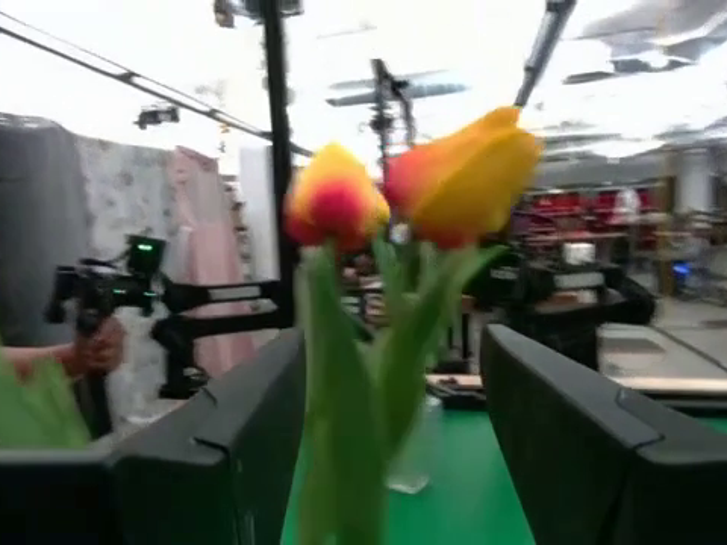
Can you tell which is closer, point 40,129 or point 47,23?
point 40,129

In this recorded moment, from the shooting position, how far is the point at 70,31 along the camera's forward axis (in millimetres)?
3267

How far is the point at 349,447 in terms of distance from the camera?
13.2 centimetres

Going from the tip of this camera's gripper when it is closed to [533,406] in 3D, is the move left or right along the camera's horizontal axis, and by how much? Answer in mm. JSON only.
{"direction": "right", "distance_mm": 23}

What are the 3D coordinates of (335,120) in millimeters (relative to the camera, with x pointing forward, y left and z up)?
(5272, 307, 1638)

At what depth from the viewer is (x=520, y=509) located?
516 mm

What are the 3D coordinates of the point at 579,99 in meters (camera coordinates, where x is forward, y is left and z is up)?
(5.251, -2.266, 1.826)

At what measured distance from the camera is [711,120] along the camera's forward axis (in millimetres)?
5120

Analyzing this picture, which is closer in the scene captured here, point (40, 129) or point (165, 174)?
point (40, 129)

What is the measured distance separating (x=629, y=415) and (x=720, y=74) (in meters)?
6.419

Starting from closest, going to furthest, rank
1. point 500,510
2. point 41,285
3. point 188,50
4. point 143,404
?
point 500,510 < point 41,285 < point 143,404 < point 188,50

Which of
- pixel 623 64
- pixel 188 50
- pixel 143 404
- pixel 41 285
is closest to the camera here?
pixel 41 285

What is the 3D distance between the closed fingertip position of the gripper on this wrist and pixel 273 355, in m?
0.031

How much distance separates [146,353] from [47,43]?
218.0cm

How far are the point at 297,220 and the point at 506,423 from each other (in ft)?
0.378

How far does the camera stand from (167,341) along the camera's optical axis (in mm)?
948

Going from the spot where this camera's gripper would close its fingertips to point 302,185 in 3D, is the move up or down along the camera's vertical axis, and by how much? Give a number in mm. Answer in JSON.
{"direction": "up", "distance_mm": 51}

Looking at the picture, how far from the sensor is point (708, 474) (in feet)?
0.161

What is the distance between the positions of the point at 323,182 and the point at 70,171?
9.493ft

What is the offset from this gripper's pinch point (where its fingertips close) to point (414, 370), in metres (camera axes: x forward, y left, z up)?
(0.038, -0.010, -0.011)

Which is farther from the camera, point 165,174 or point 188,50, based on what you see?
point 188,50

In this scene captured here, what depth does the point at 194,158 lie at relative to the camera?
3.615m

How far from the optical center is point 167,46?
3.971 meters

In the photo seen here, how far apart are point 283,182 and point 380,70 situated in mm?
1990

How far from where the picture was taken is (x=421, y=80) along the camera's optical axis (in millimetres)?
5053

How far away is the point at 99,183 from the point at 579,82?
4.749 m

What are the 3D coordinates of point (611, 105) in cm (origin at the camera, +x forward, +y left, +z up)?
(521.6, -257.8, 174.7)
